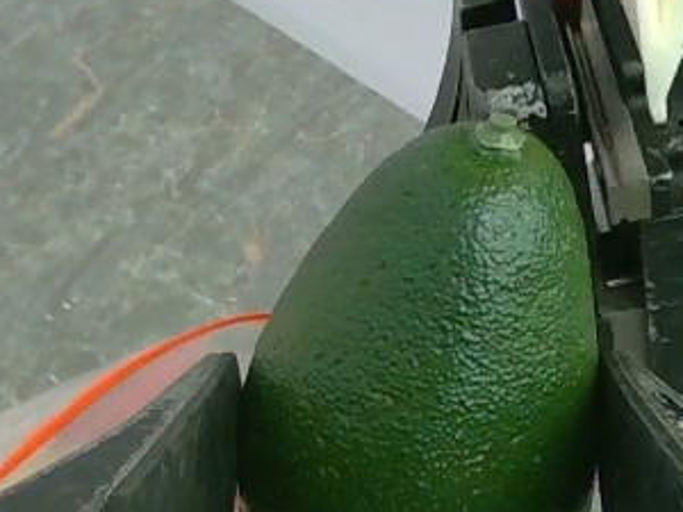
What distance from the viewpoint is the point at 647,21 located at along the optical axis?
133 millimetres

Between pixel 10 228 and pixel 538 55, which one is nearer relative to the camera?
pixel 538 55

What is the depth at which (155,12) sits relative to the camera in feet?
2.687

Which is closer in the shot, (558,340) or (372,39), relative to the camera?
(558,340)

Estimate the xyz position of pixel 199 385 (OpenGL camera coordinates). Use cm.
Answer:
(-2.0, -1.8, -12.8)

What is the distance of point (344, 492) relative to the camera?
12.2cm

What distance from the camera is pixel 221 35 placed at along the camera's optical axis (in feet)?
2.715

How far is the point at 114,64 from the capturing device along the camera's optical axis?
2.437ft

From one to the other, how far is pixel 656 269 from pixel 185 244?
1.588 feet

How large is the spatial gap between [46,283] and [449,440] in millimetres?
476

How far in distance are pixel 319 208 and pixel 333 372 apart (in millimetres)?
563

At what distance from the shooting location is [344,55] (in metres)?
0.884

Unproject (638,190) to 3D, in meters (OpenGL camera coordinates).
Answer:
(0.046, 0.010, -0.134)

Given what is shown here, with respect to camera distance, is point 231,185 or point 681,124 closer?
point 681,124

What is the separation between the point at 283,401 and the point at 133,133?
1.921 ft

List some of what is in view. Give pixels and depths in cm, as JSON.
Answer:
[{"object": "dark green fruit", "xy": [420, 374], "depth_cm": 11.9}]

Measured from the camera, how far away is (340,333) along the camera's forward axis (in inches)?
4.93

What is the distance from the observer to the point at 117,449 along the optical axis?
10.5 centimetres
